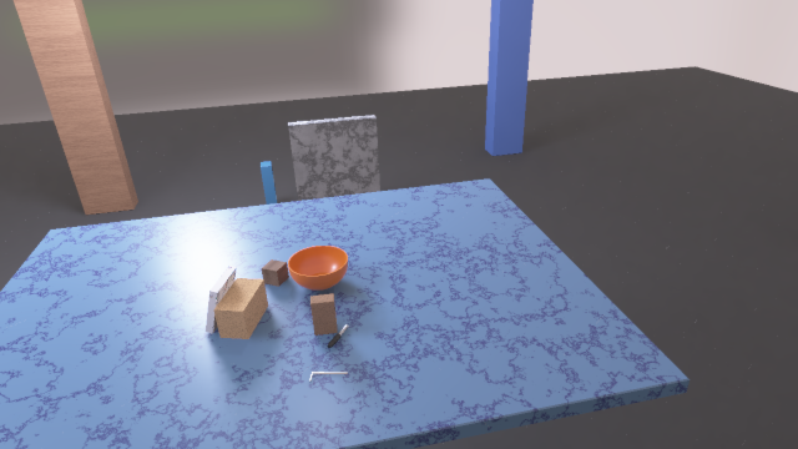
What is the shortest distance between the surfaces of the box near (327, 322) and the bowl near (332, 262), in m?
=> roughly 0.084 m
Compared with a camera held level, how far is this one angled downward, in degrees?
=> roughly 27 deg
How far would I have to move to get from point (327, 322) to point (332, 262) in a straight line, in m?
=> roughly 0.211 m
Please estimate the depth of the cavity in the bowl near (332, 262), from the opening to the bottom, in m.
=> roughly 0.050 m
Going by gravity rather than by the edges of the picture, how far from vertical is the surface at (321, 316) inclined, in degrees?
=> roughly 0 deg
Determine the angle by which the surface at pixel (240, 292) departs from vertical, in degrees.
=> roughly 90 deg
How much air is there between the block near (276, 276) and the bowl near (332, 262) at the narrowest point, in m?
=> roughly 0.017 m
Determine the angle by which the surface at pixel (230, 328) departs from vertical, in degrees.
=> roughly 0 deg
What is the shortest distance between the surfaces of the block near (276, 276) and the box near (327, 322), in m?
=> roughly 0.166 m
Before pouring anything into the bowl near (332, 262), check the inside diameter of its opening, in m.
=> roughly 0.117 m
